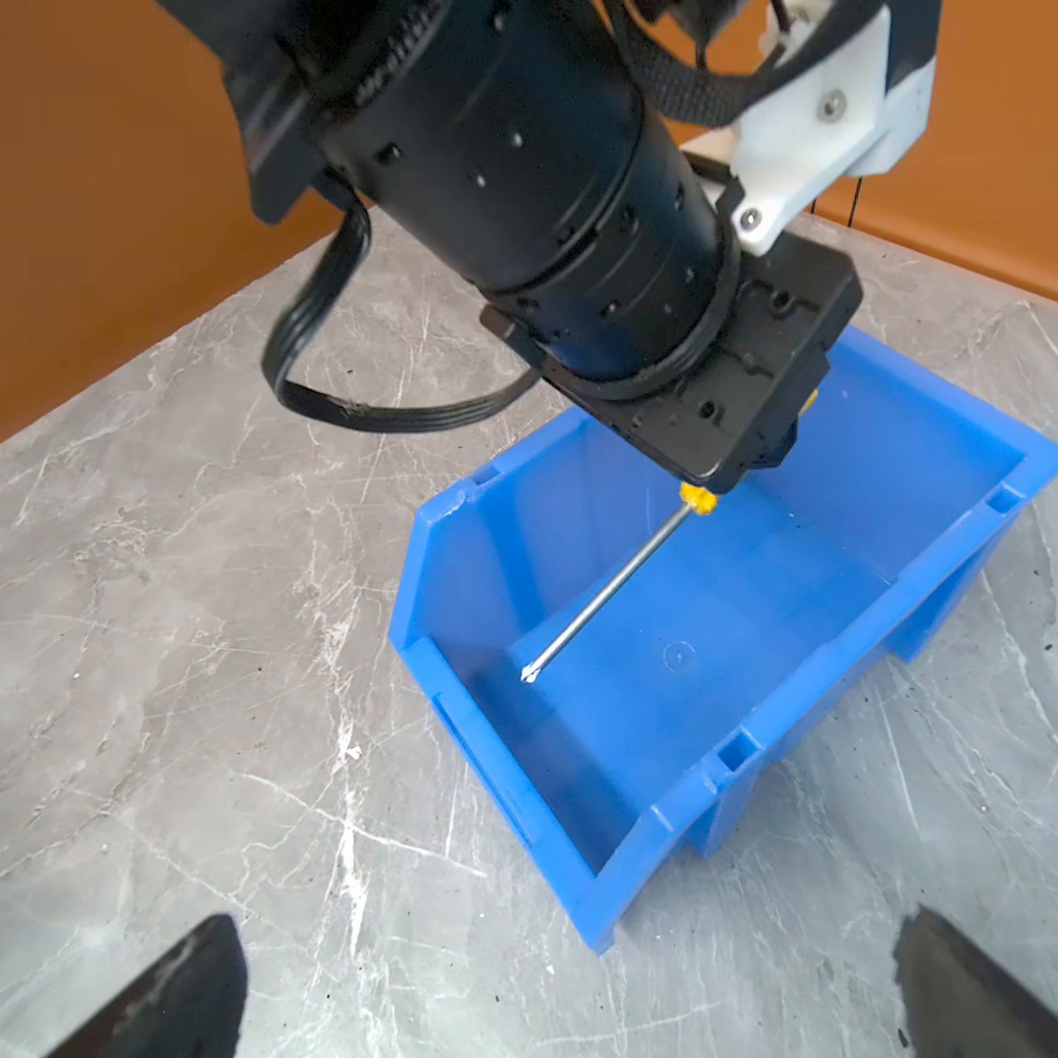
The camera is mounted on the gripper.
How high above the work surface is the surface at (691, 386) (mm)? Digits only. 185
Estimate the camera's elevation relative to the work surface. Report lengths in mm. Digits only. 314
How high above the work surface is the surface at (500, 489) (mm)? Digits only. 106
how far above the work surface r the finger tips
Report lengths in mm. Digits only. 208
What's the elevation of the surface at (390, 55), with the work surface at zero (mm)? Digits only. 273
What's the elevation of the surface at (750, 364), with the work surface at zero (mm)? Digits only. 193
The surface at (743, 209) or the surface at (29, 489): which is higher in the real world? surface at (743, 209)
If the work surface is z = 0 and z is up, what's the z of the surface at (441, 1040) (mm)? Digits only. 0
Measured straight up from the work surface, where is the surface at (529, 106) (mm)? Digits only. 261
